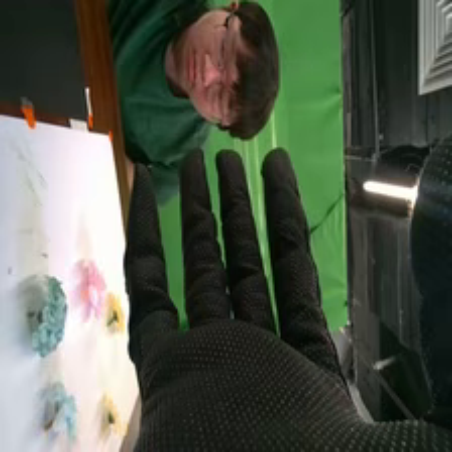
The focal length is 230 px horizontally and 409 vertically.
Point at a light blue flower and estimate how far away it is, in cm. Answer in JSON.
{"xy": [47, 321], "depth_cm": 22.2}
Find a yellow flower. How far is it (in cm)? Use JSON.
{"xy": [116, 313], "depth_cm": 38.0}
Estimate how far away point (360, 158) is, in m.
2.614
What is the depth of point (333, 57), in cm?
139.6
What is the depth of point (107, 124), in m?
0.436
